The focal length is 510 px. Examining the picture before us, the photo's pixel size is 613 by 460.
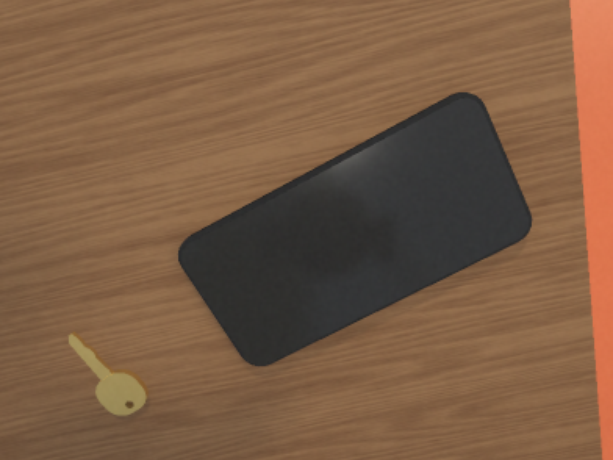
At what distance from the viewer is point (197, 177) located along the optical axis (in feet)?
0.721

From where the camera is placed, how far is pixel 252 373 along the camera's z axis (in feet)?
0.800

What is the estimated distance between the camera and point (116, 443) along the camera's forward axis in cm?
25.7

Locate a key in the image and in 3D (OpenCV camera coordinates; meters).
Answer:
(111,380), at (-0.090, 0.071, 0.243)

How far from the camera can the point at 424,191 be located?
0.209 m

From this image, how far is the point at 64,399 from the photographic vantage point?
25.1cm

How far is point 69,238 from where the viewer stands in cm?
22.9

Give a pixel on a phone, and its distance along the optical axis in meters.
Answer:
[360, 232], 0.215 meters

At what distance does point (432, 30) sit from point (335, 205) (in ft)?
0.257

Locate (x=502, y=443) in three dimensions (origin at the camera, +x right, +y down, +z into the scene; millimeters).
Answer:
(100, 108, 251)

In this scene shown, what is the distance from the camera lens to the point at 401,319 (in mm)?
234

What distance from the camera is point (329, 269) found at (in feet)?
0.722

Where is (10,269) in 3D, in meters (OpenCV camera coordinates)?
(-0.129, 0.018, 0.234)

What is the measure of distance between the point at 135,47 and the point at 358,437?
0.664ft
